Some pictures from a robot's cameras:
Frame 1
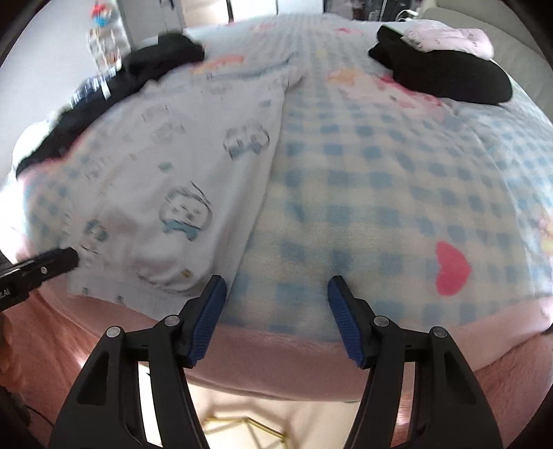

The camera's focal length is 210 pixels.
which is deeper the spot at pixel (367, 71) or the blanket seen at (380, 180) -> the spot at pixel (367, 71)
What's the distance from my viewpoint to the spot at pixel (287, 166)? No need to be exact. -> about 150 mm
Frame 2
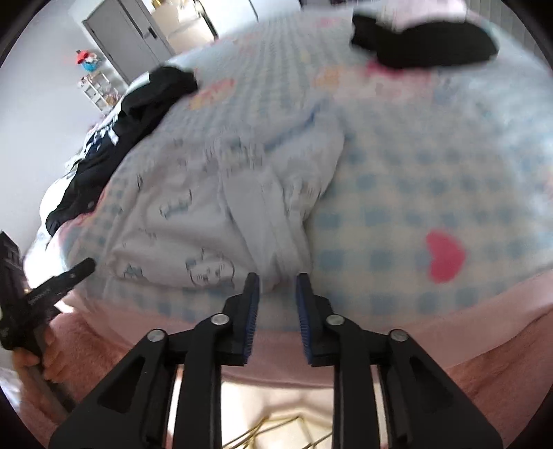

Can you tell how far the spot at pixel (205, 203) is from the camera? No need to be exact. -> about 167 mm
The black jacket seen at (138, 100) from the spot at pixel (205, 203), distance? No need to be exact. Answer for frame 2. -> about 445 mm
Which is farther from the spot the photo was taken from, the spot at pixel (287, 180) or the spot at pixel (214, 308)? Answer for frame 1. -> the spot at pixel (287, 180)
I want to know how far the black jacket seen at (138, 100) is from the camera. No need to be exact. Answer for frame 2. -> about 369 mm
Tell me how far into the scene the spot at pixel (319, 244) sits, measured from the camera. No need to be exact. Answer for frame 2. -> about 141 mm
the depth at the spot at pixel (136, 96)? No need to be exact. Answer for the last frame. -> about 382 mm
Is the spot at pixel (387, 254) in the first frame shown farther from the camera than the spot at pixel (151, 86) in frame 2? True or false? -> false
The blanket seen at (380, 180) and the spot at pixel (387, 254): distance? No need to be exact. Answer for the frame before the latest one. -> about 53 mm
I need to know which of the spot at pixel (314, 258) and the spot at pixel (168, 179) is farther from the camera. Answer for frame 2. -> the spot at pixel (168, 179)
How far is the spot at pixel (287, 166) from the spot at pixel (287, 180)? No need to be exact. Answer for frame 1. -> about 13 mm
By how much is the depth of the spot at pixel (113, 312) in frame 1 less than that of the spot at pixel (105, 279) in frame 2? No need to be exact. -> 86 mm
